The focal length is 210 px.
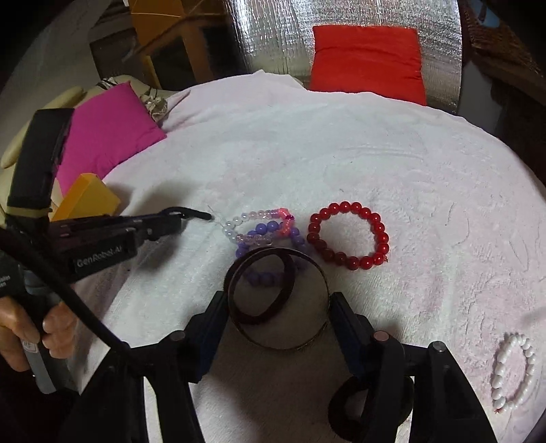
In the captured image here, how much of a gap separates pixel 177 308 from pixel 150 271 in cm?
5.7

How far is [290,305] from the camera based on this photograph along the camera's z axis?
0.131 m

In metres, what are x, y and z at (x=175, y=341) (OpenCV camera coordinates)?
(-0.041, 0.042, 0.072)

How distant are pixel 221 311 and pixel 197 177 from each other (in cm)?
21.2

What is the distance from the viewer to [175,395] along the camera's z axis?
0.151ft

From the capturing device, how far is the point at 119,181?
0.355 meters

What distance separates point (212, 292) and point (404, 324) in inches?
5.33

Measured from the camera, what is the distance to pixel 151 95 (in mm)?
590

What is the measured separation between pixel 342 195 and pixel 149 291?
0.195m

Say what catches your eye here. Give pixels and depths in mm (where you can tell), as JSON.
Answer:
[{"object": "dark brown bangle", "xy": [239, 313]}, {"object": "white bead bracelet", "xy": [496, 385]}, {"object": "black scrunchie", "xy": [344, 398], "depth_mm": 83}, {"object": "red bead bracelet", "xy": [344, 206]}, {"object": "thin metal bangle", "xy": [305, 341]}]

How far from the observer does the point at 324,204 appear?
17.8cm

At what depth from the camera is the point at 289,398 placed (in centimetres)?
9.5

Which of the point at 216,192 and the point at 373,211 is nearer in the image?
the point at 373,211

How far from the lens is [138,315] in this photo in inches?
5.70

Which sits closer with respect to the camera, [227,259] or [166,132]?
[227,259]

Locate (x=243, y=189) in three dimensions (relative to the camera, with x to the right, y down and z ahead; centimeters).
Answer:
(-3.4, -5.2, 21.7)

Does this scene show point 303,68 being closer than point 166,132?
No

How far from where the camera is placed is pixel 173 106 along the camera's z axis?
530 millimetres
